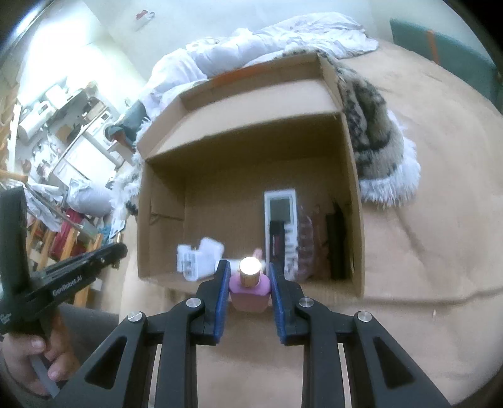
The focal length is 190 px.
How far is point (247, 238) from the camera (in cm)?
28.5
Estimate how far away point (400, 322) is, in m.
0.154
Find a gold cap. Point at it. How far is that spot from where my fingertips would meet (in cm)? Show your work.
Where the fingertips would meet: at (251, 270), depth ≈ 12.9 cm
Gold cap: at (250, 266), depth ≈ 9.8 cm
Ahead = object depth - fingertip depth = 9.8 - 12.9 = -3.1 cm
Right of the fingertips ≈ -0.1 cm
Down from the fingertips ≈ -1.1 cm
Distance = √(ahead² + right² + down²) = √((-3.1)² + (-0.1)² + (-1.1)²) = 3.3 cm
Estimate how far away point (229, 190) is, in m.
0.308
